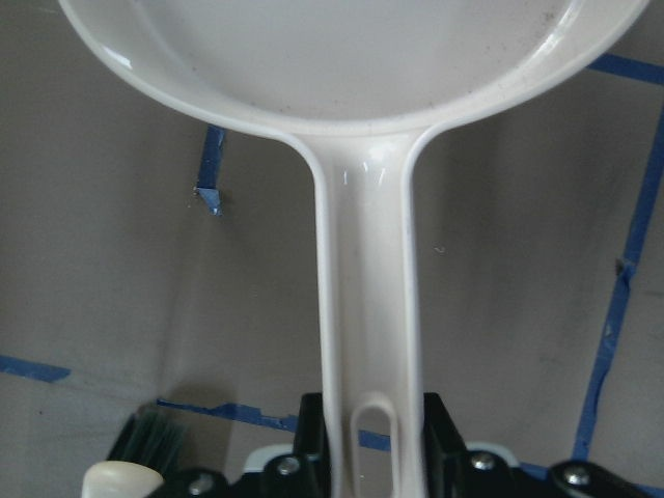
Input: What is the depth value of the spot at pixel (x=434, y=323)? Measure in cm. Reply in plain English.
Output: The depth is 27.1 centimeters.
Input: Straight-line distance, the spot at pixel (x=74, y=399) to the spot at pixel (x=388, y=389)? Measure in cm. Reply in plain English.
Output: Around 21.3 centimeters.
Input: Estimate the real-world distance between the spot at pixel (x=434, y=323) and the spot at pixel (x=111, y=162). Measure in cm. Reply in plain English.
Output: Straight line: 19.8 centimeters.
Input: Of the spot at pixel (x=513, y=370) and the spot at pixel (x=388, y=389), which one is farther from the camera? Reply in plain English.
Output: The spot at pixel (x=513, y=370), I'd say.
